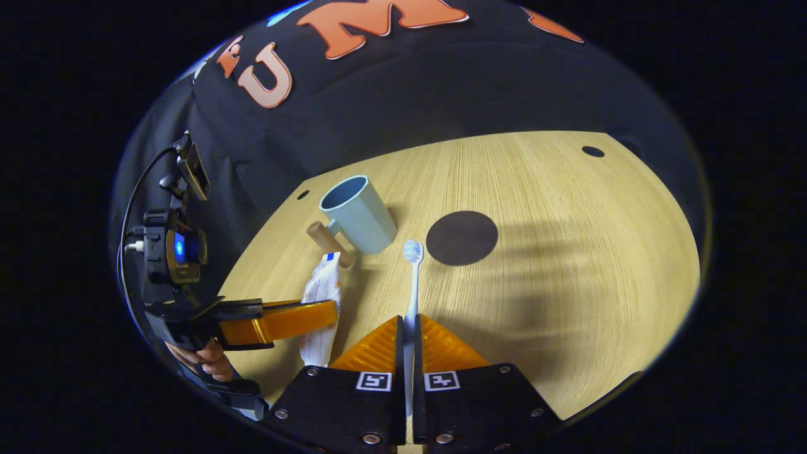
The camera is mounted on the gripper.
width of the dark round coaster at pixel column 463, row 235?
0.098 m
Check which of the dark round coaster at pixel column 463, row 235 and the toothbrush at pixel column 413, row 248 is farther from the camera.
The dark round coaster
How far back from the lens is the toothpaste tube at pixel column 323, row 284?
0.206 m
